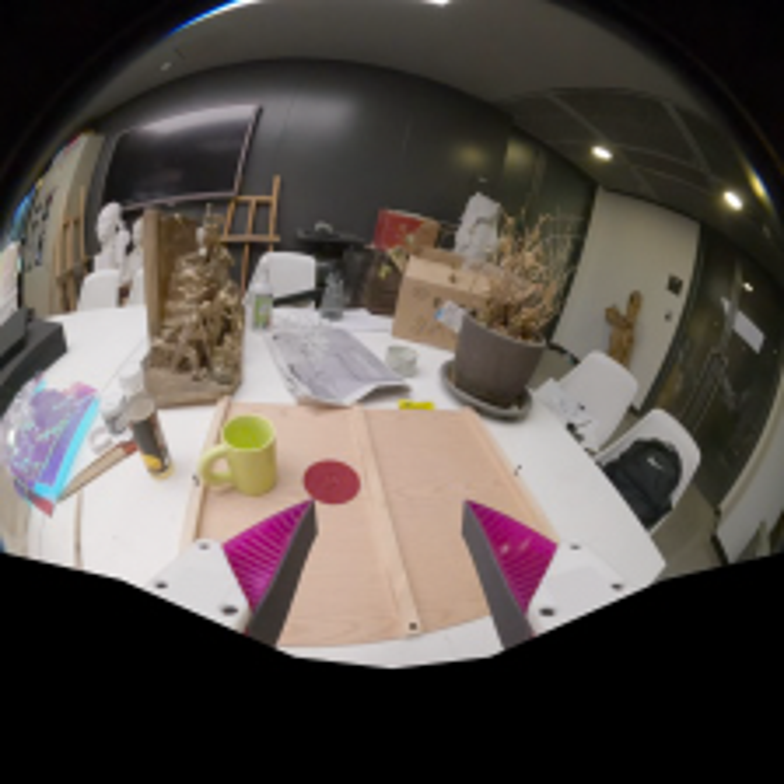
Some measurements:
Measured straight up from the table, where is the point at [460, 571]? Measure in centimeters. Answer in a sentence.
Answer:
The point at [460, 571] is 0.0 cm above the table.
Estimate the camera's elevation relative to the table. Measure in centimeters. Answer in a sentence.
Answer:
The camera is 38.0 cm above the table.
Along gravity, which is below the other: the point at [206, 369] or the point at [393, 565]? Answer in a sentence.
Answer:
The one that's lower is the point at [393, 565].
